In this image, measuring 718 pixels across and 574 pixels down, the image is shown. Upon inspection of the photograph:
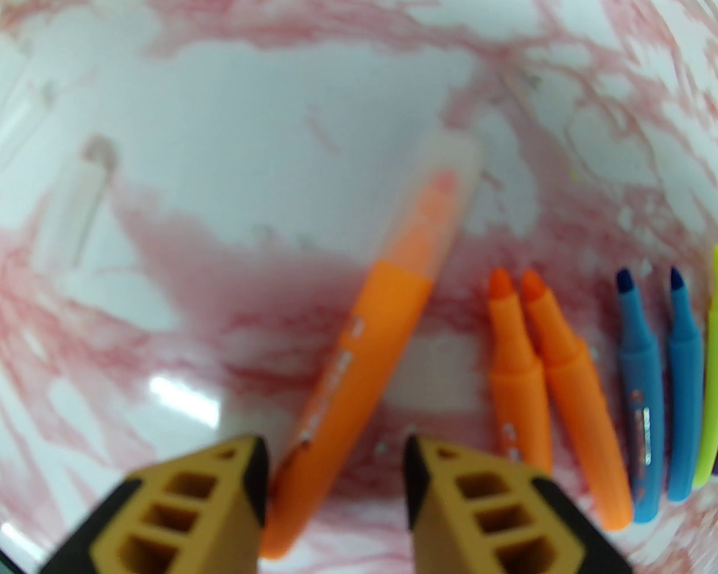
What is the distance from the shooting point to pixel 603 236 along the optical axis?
98 mm

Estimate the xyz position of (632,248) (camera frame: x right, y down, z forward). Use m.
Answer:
(0.091, -0.011, 0.099)

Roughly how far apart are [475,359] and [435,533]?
49 mm

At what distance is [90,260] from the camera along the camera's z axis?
0.304ft

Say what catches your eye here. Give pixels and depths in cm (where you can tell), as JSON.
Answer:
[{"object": "clear cap", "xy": [450, 182]}, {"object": "uncapped pens", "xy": [564, 366], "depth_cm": 8.8}, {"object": "orange pen", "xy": [360, 360], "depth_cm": 8.8}]

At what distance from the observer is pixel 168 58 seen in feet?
0.292

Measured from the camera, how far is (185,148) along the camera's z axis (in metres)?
0.092

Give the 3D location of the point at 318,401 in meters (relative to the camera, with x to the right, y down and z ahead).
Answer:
(-0.010, 0.028, 0.089)

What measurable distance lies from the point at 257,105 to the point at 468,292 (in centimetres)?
7.5

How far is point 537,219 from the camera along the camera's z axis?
0.318ft

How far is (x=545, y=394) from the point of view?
0.293ft

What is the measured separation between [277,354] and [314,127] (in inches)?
2.37

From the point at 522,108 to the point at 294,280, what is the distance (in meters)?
0.082

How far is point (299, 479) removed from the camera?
0.289 ft

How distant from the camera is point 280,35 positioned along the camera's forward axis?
90 millimetres
